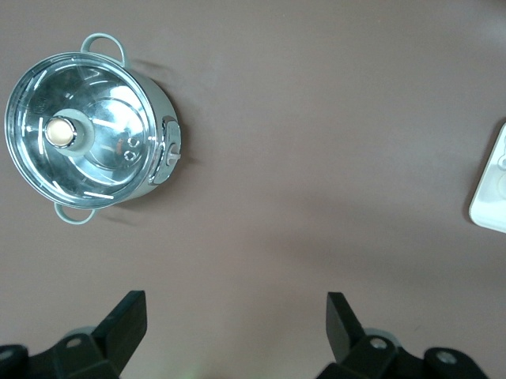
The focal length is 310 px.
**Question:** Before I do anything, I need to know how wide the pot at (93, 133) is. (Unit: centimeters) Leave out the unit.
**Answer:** 26.1

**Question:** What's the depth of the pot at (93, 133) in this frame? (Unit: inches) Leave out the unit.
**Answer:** 17.6

